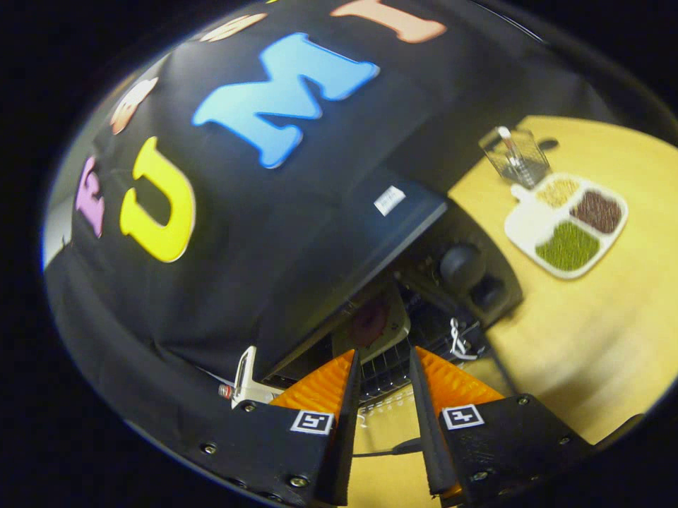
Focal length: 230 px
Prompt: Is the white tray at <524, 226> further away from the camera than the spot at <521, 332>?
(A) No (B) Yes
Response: B

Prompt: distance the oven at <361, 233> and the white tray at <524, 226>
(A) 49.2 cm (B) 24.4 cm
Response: B

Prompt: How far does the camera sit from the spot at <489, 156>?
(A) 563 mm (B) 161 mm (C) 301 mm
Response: C

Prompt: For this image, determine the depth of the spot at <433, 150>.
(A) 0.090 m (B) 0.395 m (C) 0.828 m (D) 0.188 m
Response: B

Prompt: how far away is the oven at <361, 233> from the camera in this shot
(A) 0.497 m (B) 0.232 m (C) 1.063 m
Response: B

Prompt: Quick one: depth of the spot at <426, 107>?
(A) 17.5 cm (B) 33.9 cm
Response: B

